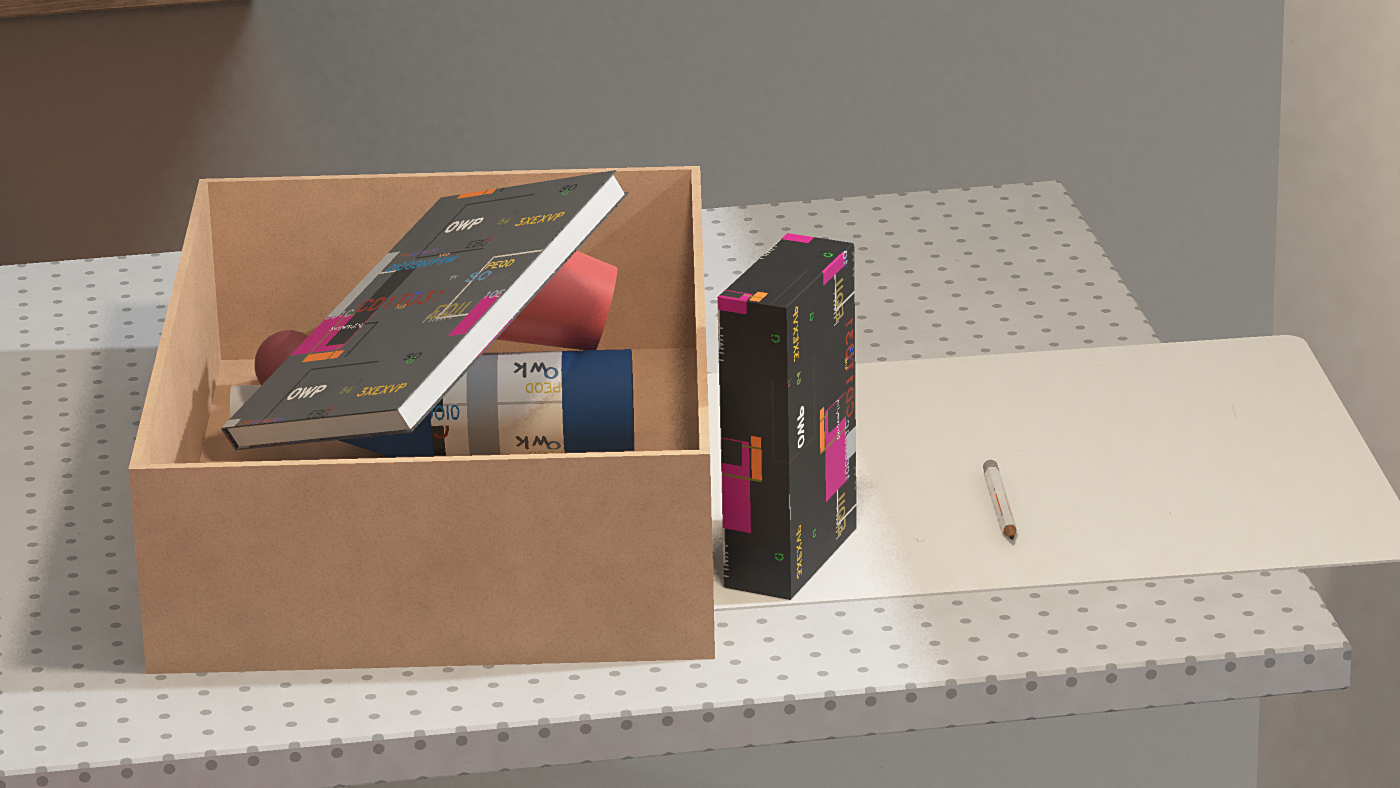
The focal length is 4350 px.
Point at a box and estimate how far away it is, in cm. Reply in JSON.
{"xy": [787, 414], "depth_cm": 230.0}
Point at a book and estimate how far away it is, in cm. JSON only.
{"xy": [425, 313], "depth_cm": 237.7}
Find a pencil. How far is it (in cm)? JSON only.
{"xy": [1000, 498], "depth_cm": 243.6}
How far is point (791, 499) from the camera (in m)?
2.324
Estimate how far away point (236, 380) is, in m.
2.621
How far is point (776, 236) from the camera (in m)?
2.813
